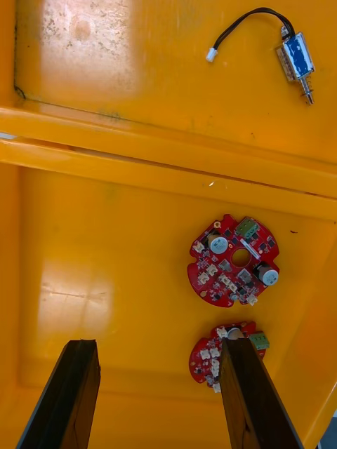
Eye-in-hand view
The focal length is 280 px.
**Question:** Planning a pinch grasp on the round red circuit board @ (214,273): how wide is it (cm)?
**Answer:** It measures about 9.0 centimetres.

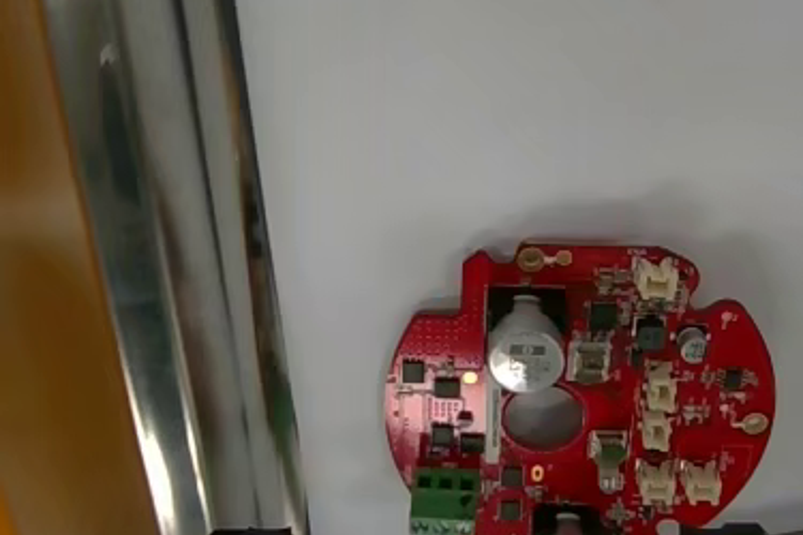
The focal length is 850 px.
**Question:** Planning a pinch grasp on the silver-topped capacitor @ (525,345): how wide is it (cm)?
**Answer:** It measures about 1.5 centimetres.

